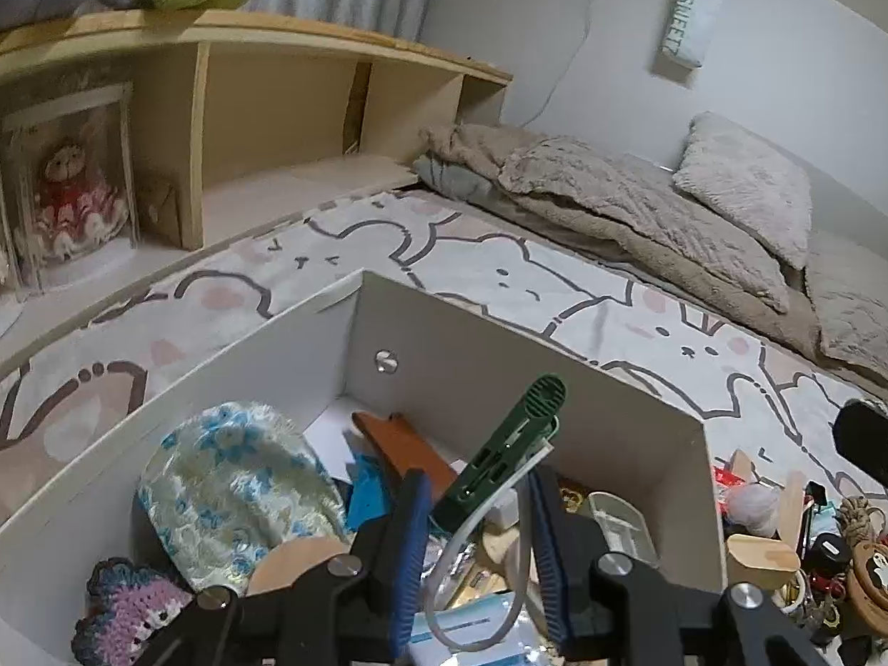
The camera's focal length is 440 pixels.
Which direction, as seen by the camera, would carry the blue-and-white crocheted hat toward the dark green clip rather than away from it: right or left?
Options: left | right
right

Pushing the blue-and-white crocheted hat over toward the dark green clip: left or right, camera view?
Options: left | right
right

